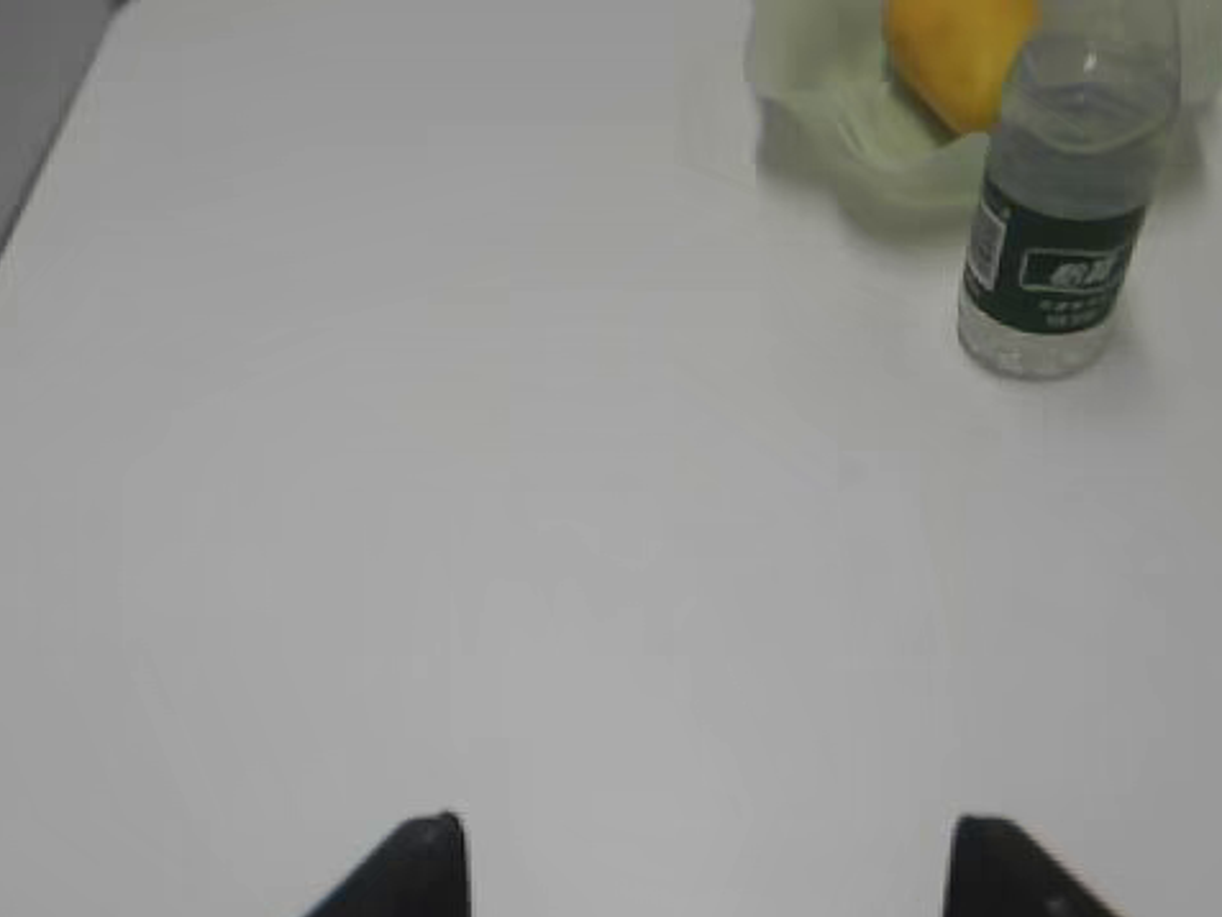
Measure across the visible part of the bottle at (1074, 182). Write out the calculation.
Real span ≈ 5.4 cm
Edges: (990, 161), (1147, 202)
Span in the image = √((1147 − 990)² + (202 − 161)²) = 162 px
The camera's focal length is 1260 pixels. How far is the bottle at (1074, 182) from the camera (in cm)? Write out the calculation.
Distance = focal length × real span / span in the image = 1260 × 5.4 / 162 = 42.0 cm
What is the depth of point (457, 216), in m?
0.57
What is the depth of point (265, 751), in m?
0.41
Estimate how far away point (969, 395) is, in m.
0.49
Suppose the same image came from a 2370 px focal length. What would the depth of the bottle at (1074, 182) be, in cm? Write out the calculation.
Distance = focal length × real span / span in the image = 2370 × 5.4 / 162 = 79.0 cm
